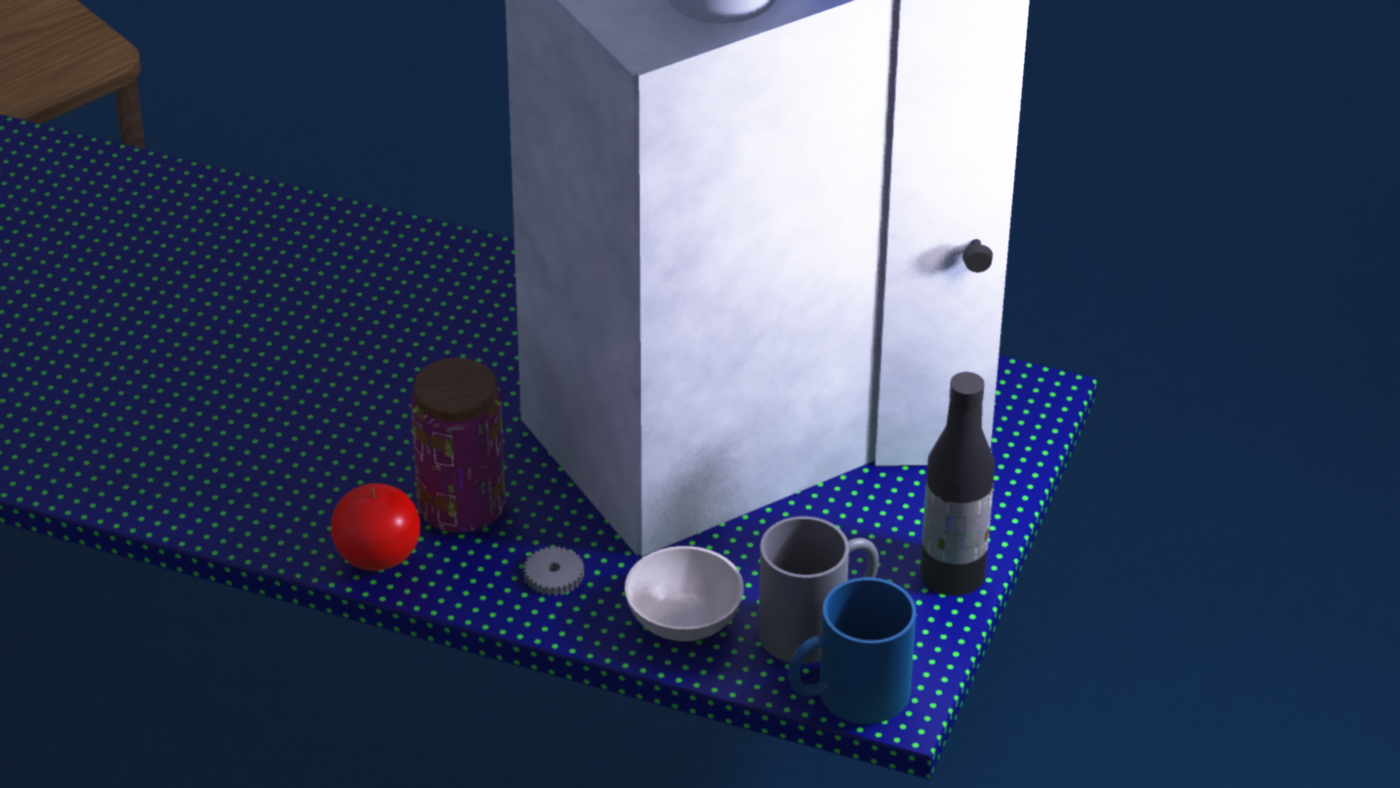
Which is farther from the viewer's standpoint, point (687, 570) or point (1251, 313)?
point (1251, 313)

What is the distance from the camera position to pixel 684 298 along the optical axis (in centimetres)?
295.3

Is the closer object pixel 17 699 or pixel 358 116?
pixel 17 699

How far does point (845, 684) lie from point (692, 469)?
272mm

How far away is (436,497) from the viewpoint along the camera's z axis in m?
3.12

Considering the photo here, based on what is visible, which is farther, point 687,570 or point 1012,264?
point 1012,264

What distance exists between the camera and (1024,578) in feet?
13.35

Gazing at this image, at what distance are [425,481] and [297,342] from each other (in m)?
0.31

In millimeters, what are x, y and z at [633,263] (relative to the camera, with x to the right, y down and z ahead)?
(-57, -112, 2902)

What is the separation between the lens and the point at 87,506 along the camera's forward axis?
3.17 metres

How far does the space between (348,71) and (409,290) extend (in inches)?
58.68

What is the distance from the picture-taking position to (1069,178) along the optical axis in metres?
4.67

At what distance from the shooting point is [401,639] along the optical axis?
398.5 cm

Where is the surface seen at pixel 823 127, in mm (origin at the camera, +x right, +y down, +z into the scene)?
(107, -230, 2922)

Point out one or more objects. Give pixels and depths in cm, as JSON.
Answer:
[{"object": "mug", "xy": [862, 651], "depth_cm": 290.9}, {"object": "bottle", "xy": [958, 495], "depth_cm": 300.7}]

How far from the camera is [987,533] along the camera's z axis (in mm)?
3061

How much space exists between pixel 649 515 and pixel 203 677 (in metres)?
1.02

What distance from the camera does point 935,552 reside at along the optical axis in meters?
3.06
